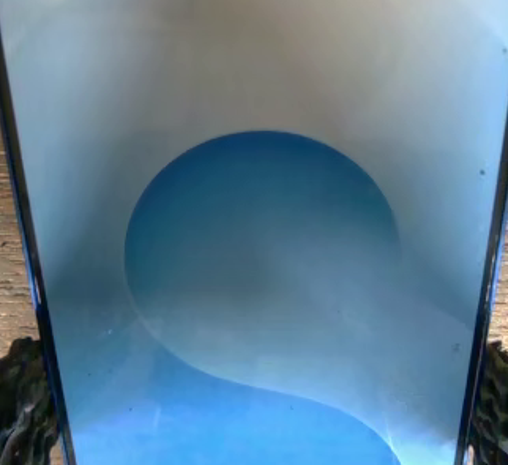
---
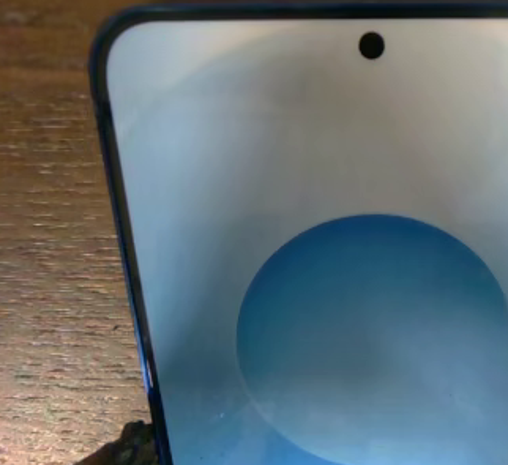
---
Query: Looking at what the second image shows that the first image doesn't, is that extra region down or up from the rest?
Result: up
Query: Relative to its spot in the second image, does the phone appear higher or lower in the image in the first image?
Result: higher
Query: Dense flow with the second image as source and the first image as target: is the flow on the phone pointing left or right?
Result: left
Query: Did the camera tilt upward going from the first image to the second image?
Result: yes
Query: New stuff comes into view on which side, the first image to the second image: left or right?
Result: left
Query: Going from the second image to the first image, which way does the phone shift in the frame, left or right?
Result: left
